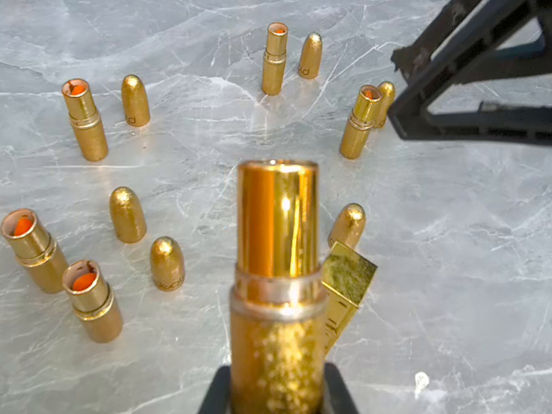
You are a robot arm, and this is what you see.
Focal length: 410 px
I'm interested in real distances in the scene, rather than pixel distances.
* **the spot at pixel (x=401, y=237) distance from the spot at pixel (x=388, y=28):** 25 cm
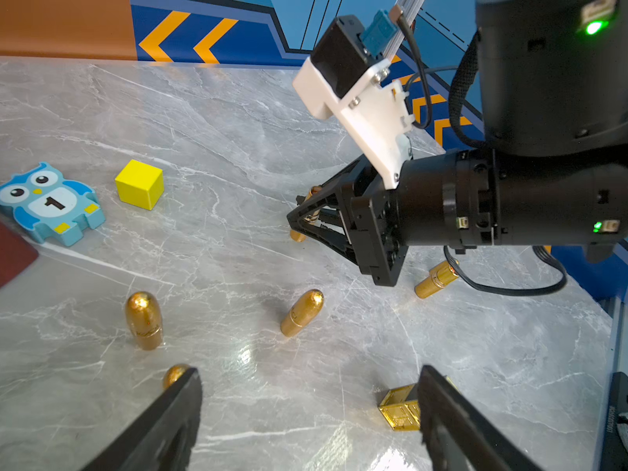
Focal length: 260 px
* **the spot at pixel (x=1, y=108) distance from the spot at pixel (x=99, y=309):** 24 cm
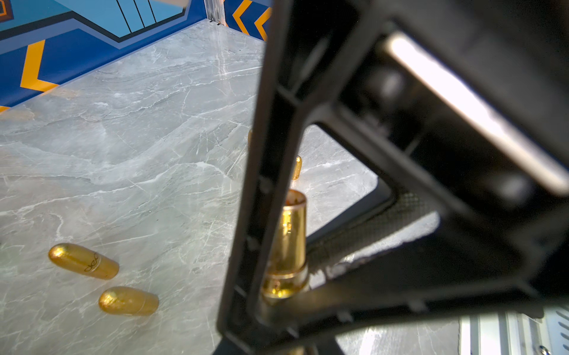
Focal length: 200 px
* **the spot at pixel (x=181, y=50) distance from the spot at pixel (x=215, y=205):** 40 cm
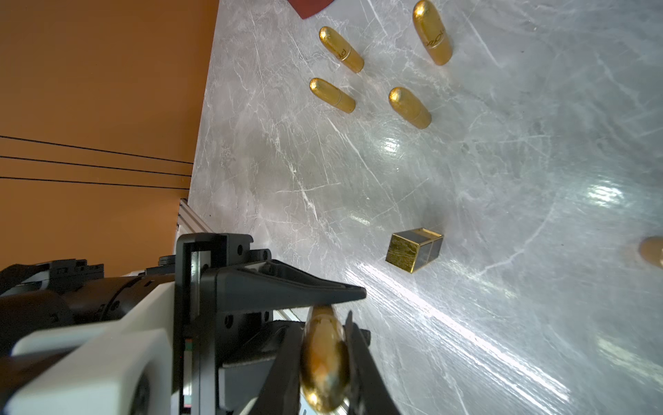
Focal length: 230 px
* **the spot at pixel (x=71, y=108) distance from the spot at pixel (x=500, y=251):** 76 cm
